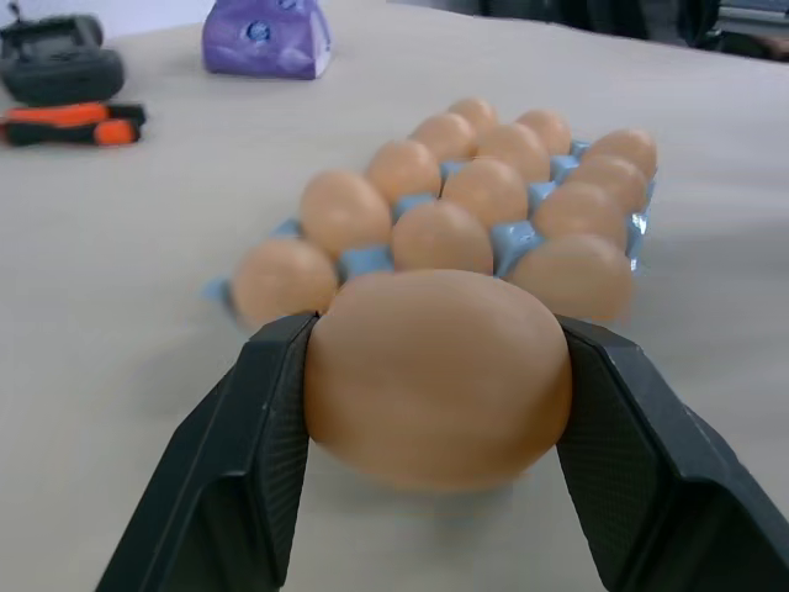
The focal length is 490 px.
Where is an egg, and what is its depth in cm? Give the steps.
Pixel: (439, 379)
Edge pixels: (305, 381), (571, 381)
Apparent span = 571 - 305 = 266 px
Real span ≈ 4.7 cm
Distance from the camera = focal length * real span / apparent span = 490 * 4.7 / 266 = 8.7 cm
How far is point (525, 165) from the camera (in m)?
0.25
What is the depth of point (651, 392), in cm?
6.8
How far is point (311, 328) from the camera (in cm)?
9.4
